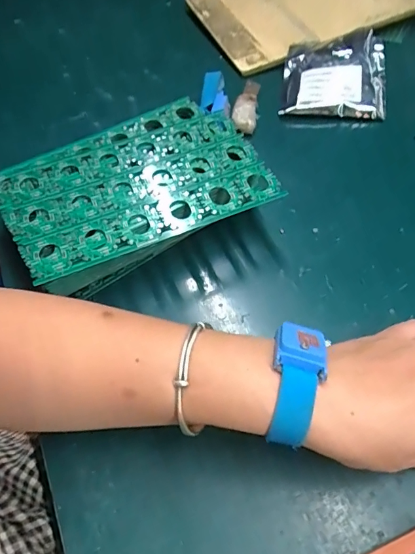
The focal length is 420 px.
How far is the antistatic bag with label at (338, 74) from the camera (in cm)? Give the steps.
Endpoints: (283, 74), (385, 74)
Physical size ≈ 12.1 cm
Apparent size = 385 − 283 = 102 px
Distance = focal length × physical size / apparent size = 420 × 12.1 / 102 = 49.8 cm
